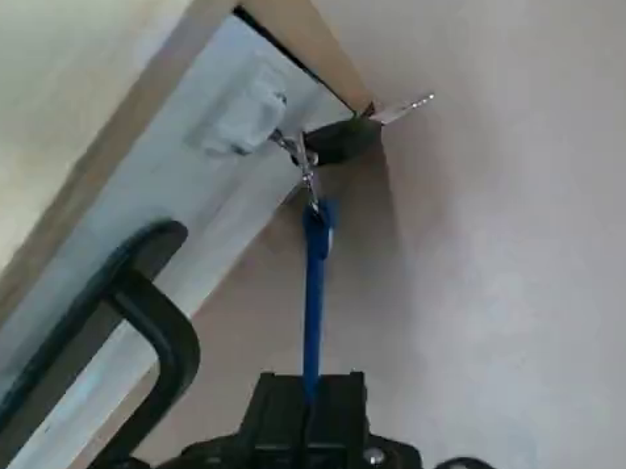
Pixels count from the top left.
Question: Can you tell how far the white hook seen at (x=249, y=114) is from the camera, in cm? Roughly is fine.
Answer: 13

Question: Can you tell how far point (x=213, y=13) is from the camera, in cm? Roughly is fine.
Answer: 9

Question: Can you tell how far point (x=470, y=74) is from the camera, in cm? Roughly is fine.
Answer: 27

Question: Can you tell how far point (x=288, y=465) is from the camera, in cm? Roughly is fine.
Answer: 11

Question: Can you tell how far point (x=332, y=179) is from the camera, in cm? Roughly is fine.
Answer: 29

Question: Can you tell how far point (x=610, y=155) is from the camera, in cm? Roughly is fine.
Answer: 26

